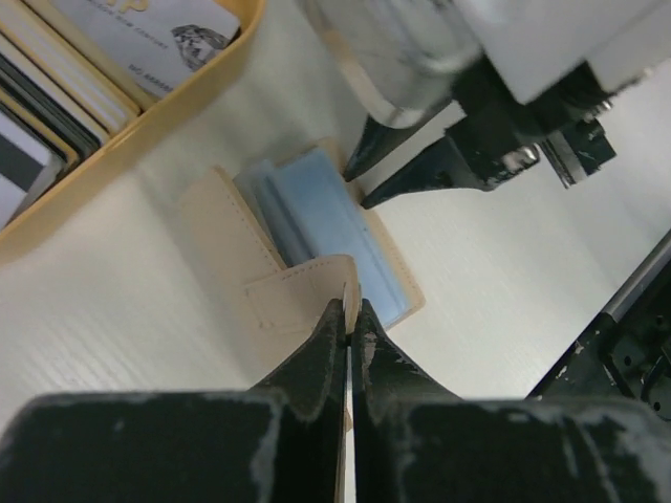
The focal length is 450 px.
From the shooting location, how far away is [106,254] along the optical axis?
0.205 meters

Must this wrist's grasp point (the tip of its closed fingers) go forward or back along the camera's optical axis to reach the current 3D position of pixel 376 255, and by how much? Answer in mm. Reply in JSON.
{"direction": "forward", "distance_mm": 82}

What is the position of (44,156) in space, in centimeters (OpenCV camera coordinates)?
(-10.1, -3.3, 16.2)

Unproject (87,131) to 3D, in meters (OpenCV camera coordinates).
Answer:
(-0.095, -0.046, 0.178)

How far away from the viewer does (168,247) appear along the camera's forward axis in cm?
21.3

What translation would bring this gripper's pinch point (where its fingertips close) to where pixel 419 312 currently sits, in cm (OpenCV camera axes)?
(4.2, 1.5, 10.1)

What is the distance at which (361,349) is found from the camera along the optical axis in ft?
0.321

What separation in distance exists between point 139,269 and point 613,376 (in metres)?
0.292

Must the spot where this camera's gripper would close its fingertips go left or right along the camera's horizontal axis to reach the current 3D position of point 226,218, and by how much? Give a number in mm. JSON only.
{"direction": "left", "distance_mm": 49}

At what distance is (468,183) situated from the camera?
6.22 inches

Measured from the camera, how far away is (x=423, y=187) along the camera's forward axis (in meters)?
0.186

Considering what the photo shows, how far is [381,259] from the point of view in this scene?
0.233 m

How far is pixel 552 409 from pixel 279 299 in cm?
15.4

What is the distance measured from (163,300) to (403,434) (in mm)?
198

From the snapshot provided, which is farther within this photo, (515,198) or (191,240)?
(515,198)

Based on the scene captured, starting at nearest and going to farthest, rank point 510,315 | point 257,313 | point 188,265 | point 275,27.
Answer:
1. point 257,313
2. point 188,265
3. point 275,27
4. point 510,315

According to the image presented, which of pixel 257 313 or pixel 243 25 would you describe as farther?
pixel 243 25

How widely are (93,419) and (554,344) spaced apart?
29.4cm

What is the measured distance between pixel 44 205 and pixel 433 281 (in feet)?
0.609

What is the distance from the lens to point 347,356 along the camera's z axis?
0.101m

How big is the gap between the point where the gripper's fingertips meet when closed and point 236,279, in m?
0.067

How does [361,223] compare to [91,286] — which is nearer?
[91,286]

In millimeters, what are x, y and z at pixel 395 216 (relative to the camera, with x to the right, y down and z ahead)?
(34, -19, 250)

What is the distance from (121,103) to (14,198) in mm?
53

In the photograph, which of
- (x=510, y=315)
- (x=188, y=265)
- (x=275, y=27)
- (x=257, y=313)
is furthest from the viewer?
(x=510, y=315)

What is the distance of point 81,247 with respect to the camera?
20.3 cm

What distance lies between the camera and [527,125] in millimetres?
117
